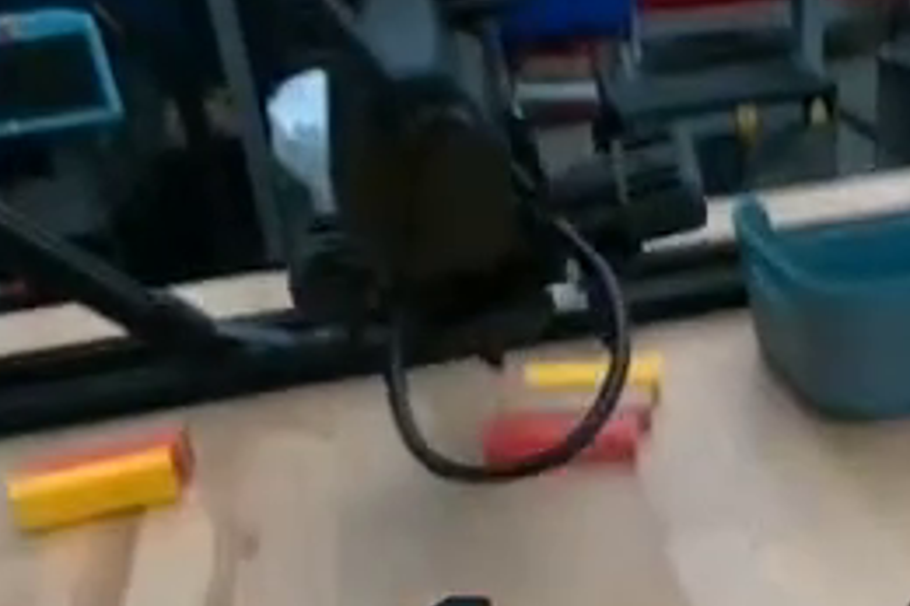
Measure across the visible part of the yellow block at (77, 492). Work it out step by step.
Actual span ~ 7.9 cm
Opposite edges: (11, 507), (179, 471)
Apparent span = sqrt((179 - 11)**2 + (507 - 471)**2) = 172 px
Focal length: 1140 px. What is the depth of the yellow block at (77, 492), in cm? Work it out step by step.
Distance = focal length * actual span / apparent span = 1140 * 7.9 / 172 = 52.4 cm
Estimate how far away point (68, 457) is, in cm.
55.0
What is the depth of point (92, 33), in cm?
228.6
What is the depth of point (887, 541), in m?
0.484
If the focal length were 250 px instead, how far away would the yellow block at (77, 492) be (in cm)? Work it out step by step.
Distance = focal length * actual span / apparent span = 250 * 7.9 / 172 = 11.5 cm
